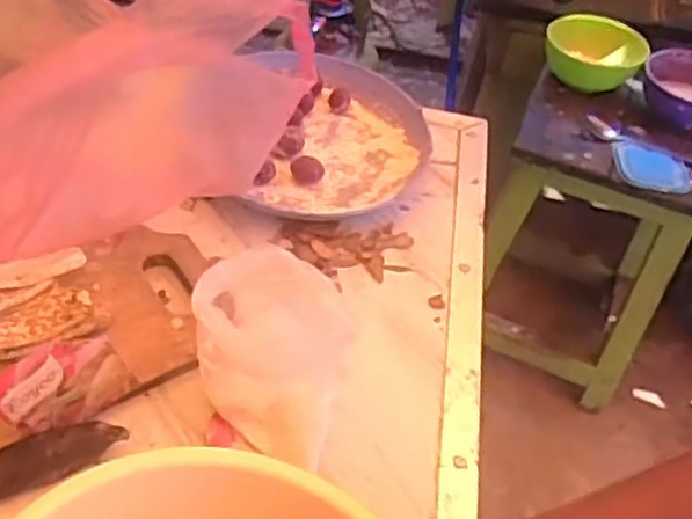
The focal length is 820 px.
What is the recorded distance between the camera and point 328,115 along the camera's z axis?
79.7cm

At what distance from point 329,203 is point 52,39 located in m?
0.277

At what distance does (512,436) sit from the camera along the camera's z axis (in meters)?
1.540

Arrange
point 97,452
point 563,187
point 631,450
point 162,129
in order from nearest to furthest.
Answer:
point 97,452
point 162,129
point 563,187
point 631,450

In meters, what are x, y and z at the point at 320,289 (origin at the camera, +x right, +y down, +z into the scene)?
(-0.018, 0.019, 0.538)

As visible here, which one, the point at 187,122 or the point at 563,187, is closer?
the point at 187,122

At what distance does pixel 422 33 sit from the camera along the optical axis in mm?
2386

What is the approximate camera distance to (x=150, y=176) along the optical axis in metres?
0.600

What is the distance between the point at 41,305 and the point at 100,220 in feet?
0.297

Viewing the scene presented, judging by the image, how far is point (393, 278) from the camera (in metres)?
0.679

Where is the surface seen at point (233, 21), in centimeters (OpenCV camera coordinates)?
(-7.7, -16.3, 54.3)

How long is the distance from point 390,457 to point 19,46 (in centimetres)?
40.7

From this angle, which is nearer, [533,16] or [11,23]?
[11,23]

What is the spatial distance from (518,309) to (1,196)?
1334 millimetres

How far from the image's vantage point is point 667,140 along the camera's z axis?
1343 millimetres

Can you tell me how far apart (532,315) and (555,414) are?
0.236 meters

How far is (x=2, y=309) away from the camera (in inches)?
20.86

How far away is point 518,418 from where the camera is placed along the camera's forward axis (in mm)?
1567

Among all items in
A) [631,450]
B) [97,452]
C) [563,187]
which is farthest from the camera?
[631,450]

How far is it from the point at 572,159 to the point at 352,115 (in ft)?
1.944

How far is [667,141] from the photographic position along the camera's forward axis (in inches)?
52.78

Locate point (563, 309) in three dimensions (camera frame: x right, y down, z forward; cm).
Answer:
(42.7, 9.7, 174.3)

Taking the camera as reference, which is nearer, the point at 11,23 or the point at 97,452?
the point at 97,452
